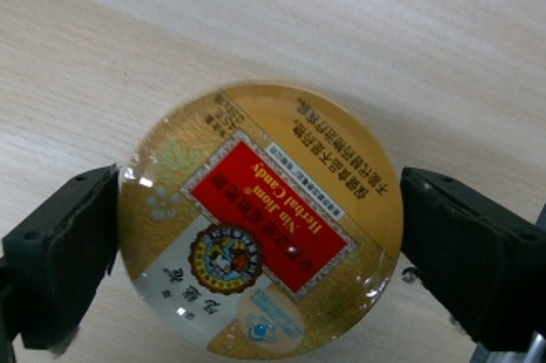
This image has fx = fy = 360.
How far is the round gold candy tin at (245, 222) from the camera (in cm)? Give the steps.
Actual size ≈ 6.6 cm
Edge pixels: (120, 222), (402, 222)
Size in pixels = 402 - 120 = 282 px
Depth = focal length * actual size / size in pixels = 360 * 6.6 / 282 = 8.4 cm
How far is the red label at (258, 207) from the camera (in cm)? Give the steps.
Actual size ≈ 3.6 cm
Edge pixels: (216, 166), (320, 267)
Size in pixels = sqrt((320 - 216)^2 + (267 - 166)^2) = 145 px
Depth = focal length * actual size / size in pixels = 360 * 3.6 / 145 = 8.9 cm
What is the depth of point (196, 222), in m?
0.088
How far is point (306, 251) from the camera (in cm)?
8.8
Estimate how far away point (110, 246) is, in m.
0.086
